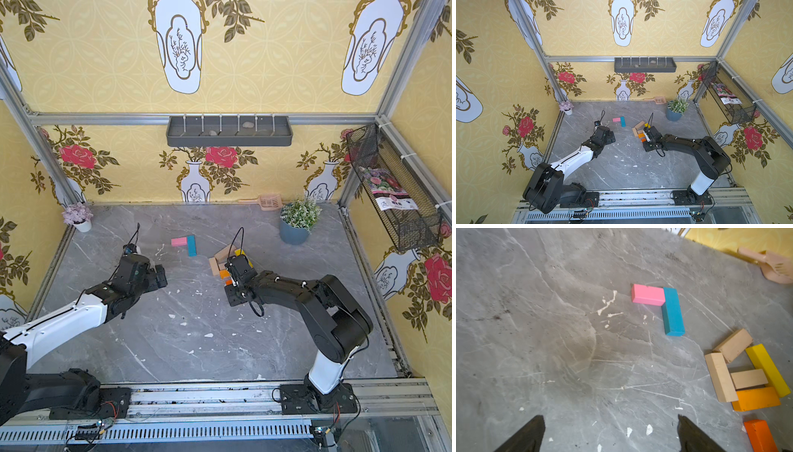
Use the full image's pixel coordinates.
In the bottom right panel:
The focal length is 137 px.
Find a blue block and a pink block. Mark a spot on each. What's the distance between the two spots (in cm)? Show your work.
Blue block: at (673, 311), depth ≈ 24.8 cm
Pink block: at (648, 295), depth ≈ 24.8 cm
Offset in the image plane ≈ 5.4 cm
Depth offset = 24.8 − 24.8 = 0.0 cm
Distance = √(offset in the image plane² + depth offset²) = √(5.4² + 0.0²) = 5.4 cm
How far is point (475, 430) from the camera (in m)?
0.15
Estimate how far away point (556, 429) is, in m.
0.17
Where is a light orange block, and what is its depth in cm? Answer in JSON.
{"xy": [756, 398], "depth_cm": 22.6}
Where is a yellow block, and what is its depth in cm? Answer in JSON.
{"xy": [767, 369], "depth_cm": 25.0}
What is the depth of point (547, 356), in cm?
19.2
